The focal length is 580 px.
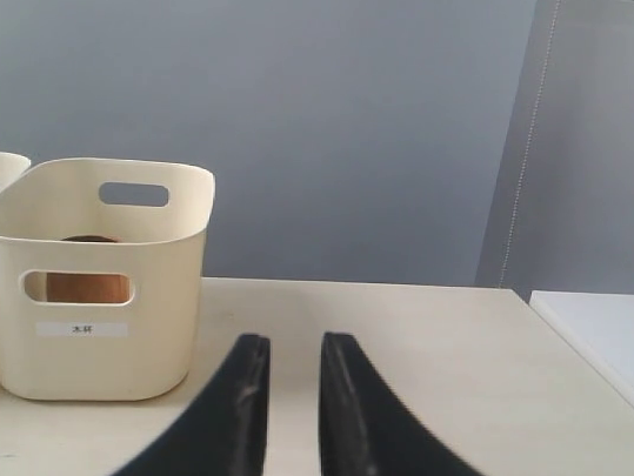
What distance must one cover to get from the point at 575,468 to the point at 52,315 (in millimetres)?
411

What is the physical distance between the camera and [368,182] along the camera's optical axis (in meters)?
1.029

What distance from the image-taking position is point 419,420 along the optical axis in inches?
19.49

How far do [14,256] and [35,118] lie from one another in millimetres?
603

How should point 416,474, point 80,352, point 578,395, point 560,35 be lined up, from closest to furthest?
point 416,474
point 80,352
point 578,395
point 560,35

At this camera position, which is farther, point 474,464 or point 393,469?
point 474,464

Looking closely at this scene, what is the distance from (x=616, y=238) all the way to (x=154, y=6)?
3.050 feet

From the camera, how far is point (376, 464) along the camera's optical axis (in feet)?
0.240

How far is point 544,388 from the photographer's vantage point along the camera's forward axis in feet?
1.830

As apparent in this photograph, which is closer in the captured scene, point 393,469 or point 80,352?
point 393,469

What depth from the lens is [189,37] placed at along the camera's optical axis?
35.45 inches

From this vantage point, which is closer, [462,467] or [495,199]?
[462,467]

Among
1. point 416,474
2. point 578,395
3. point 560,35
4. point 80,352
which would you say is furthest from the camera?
point 560,35

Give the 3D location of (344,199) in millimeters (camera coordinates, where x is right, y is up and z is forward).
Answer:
(48, 70, 1034)

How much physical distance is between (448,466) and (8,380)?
1.546 ft

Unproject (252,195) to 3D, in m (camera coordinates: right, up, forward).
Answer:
(-0.114, 0.075, 1.013)

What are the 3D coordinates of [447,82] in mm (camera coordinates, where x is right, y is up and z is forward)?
(219, 262, 978)

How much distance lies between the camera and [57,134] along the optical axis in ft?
3.067

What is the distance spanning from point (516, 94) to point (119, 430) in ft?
2.741

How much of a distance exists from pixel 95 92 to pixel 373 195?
497mm

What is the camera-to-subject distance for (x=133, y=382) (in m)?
0.467

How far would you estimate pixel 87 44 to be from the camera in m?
0.887

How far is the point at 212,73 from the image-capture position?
926 mm
